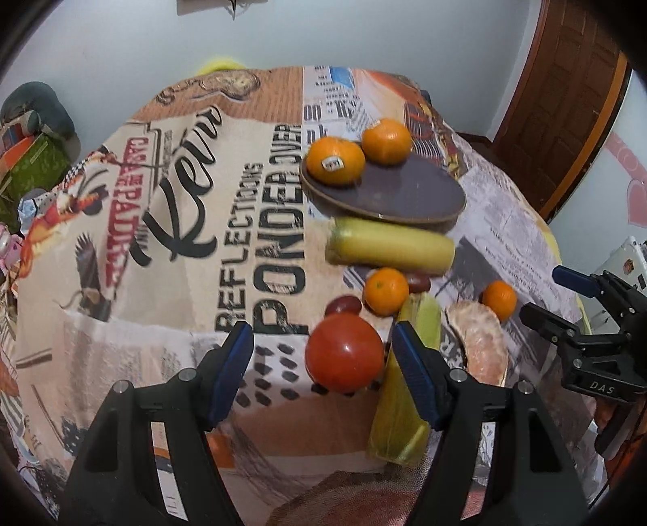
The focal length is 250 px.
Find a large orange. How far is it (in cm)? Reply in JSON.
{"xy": [335, 161], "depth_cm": 22.9}
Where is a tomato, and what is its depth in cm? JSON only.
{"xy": [344, 349], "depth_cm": 12.9}
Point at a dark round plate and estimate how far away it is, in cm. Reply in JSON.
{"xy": [414, 192], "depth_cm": 27.7}
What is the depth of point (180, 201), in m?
0.227
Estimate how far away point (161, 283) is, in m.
0.176
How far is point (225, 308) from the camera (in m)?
0.176
